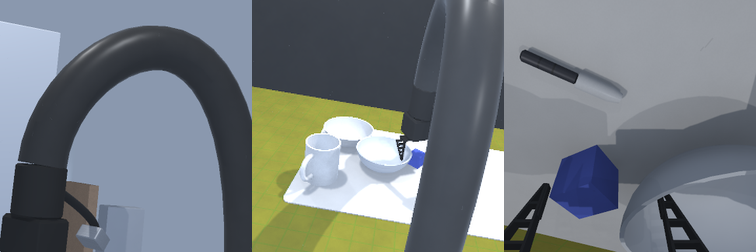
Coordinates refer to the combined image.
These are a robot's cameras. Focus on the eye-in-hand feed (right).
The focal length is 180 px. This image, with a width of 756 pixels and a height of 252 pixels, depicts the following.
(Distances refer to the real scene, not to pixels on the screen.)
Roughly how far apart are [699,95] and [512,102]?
4.64 inches

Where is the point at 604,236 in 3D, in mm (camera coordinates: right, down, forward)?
(-34, 143, 236)

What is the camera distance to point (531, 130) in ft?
0.416

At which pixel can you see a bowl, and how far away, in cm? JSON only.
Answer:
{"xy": [714, 203], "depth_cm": 18.1}

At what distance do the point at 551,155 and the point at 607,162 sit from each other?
0.046 m

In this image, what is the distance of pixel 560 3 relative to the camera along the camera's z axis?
8.3cm

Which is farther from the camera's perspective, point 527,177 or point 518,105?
point 527,177

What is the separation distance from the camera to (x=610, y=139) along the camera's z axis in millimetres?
135

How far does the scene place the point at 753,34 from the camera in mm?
96

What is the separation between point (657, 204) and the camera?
0.171m

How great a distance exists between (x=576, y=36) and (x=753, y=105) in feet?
0.371

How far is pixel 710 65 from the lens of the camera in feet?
0.343

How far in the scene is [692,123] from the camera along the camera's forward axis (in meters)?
0.129

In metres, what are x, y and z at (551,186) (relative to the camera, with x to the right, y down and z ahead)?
(-0.074, 0.056, 0.168)

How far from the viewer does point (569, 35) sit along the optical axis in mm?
91

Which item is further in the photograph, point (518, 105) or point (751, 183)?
point (751, 183)

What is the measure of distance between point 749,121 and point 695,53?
0.064m

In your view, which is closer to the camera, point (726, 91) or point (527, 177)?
point (726, 91)

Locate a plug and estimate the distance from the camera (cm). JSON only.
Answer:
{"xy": [573, 77], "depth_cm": 9.7}

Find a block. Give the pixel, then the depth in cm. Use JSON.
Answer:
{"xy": [587, 183], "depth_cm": 11.2}
